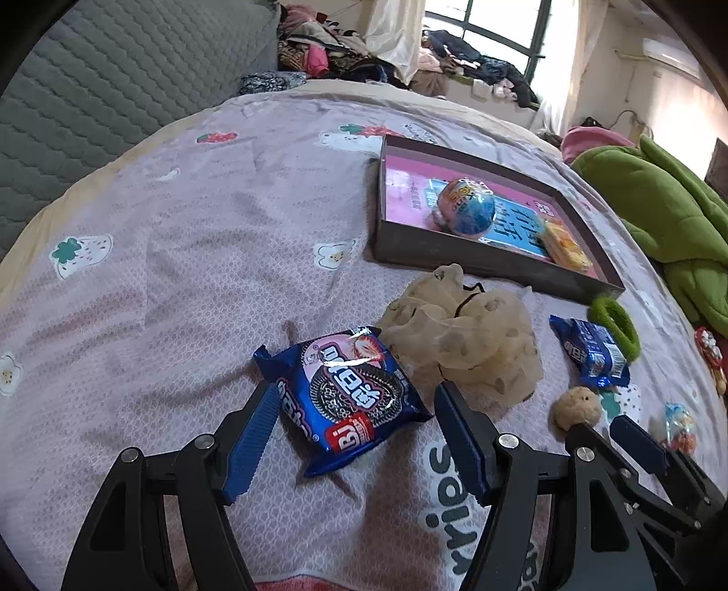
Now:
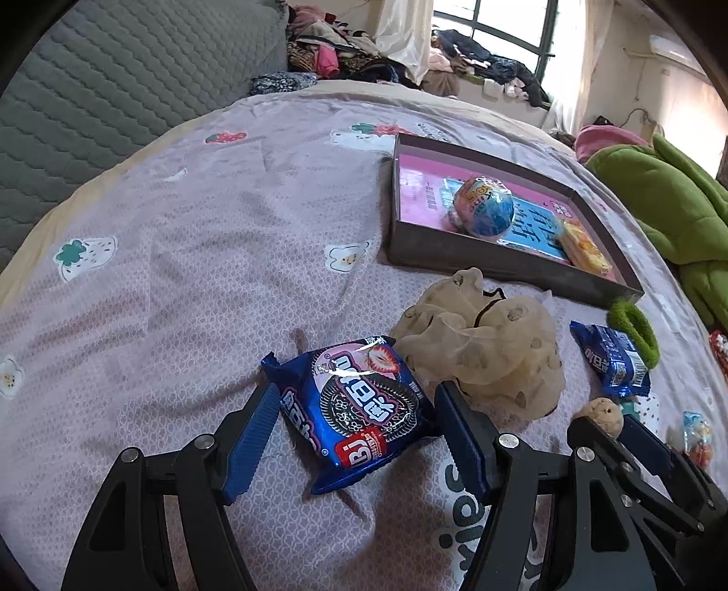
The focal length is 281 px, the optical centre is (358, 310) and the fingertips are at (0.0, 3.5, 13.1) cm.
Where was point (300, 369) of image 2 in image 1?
[291, 360]
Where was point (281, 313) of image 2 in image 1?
[274, 307]
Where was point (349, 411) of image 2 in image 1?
[338, 399]
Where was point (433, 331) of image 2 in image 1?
[416, 322]
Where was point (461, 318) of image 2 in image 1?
[442, 309]
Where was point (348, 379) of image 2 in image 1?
[336, 369]
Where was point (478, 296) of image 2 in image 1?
[459, 290]
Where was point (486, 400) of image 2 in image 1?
[469, 387]
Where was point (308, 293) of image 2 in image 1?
[299, 289]
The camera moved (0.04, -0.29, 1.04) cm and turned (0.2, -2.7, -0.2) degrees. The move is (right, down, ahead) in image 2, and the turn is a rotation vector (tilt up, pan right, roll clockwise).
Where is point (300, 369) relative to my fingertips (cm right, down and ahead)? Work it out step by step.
In image 1: (291, 360)
Lens distortion: small
Without the rotation = (291, 360) rotated by (-0.2, 2.7, 0.2) degrees = (305, 360)
Disparity in y = 360 - 369 = -9 px, too small to triangulate
Estimated depth ~ 11.3 cm
Right of the camera = (x - centre x) * depth / focal length = (300 - 358) * 11.3 / 281 = -2.3 cm
Down from the camera = (y - centre y) * depth / focal length = (369 - 310) * 11.3 / 281 = 2.4 cm
From the fingertips = (right, down, depth) - fingertips = (-2.3, 2.4, 11.3) - (0.0, 3.5, 13.1) = (-2.3, -1.1, -1.8) cm
Would the fingertips close on that exact spot? maybe
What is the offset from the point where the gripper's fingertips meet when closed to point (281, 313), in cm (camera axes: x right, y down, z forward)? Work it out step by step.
In image 1: (274, 307)
Lens distortion: small
Without the rotation = (274, 307) rotated by (-0.2, 2.7, 0.2) degrees = (288, 308)
Disparity in x = 288 - 281 = 7 px, too small to triangulate
Estimated depth ~ 15.5 cm
Right of the camera ~ -4.4 cm
Down from the camera ~ 0.1 cm
From the fingertips = (right, down, depth) - fingertips = (-4.4, 0.1, 15.5) - (0.0, 3.5, 13.1) = (-4.4, -3.4, 2.4) cm
Would the fingertips close on that exact spot? no
